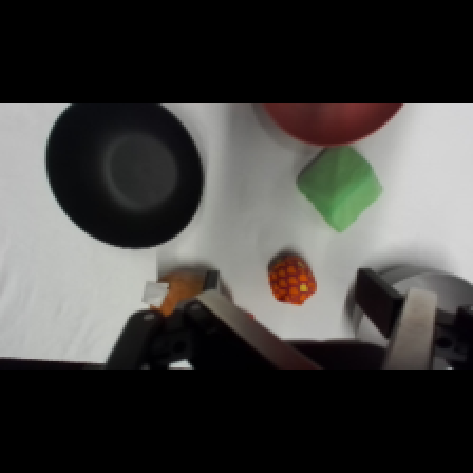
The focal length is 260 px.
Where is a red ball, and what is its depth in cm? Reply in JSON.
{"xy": [292, 279], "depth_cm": 34.7}
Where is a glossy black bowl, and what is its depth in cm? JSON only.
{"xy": [125, 174], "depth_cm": 34.9}
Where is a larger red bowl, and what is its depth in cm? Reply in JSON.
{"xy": [332, 119], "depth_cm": 32.6}
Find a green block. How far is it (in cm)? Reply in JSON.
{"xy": [338, 186], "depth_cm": 31.8}
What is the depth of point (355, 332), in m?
0.38
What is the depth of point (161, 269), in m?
0.40
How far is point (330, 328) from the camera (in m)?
0.43
